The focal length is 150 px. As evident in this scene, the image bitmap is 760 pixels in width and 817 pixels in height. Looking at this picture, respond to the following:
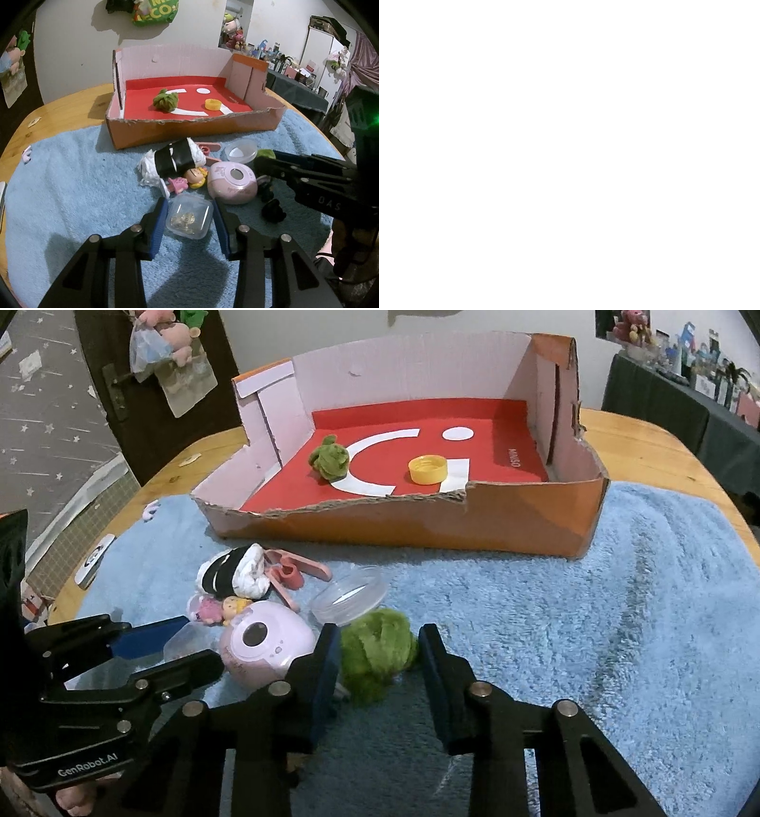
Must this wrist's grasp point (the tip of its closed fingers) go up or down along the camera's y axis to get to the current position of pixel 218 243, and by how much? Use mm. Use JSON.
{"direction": "down", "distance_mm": 34}

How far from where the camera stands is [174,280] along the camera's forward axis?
0.087m

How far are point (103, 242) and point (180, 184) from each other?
0.083 m

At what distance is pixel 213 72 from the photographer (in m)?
0.318

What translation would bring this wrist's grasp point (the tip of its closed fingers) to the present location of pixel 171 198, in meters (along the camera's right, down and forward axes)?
(-0.017, -0.003, 0.003)

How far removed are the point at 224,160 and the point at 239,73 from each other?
0.265 m

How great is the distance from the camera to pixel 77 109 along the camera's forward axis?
0.809 feet

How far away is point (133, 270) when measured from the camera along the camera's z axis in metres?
0.048

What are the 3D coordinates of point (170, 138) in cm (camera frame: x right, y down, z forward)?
(-2.4, -3.2, 17.7)

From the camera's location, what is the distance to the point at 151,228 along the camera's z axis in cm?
8.0

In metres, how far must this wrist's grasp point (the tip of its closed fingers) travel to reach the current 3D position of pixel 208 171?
0.035

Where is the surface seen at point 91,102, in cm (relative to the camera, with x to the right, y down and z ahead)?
(-23.8, -15.0, 26.8)

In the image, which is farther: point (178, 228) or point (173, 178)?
point (173, 178)

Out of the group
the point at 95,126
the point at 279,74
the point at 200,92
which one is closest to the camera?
the point at 95,126

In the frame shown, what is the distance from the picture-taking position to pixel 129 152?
0.546ft

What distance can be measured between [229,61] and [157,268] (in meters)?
0.428

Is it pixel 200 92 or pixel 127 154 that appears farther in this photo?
pixel 200 92

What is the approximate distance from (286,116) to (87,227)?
442mm

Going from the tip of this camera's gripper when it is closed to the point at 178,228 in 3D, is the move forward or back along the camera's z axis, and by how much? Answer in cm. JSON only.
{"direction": "back", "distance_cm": 2.7}

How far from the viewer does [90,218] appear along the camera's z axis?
10.7cm

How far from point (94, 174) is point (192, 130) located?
12.6 cm

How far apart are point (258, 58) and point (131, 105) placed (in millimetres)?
1308

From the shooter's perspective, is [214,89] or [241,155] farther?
[214,89]

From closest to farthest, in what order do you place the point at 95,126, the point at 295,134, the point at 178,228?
the point at 178,228 → the point at 95,126 → the point at 295,134

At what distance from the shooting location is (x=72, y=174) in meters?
0.134

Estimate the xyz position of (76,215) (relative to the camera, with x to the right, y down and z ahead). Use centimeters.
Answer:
(-11.2, 5.1, 10.4)

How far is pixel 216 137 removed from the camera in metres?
0.201
